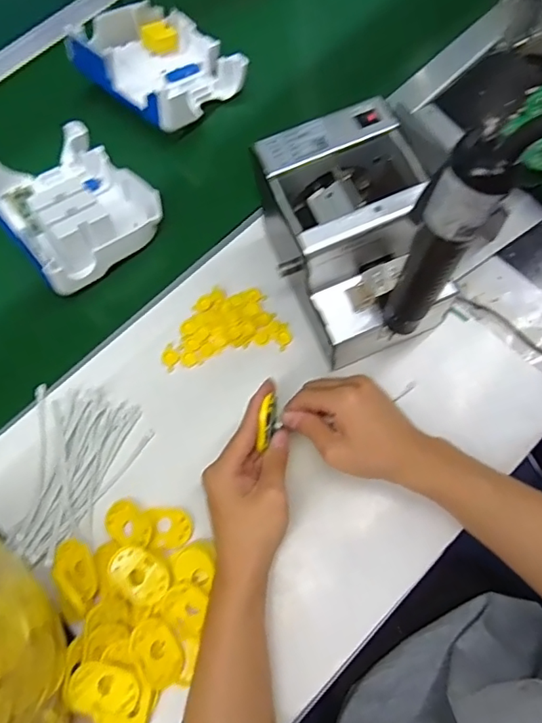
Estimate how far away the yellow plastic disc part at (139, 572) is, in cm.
45.3
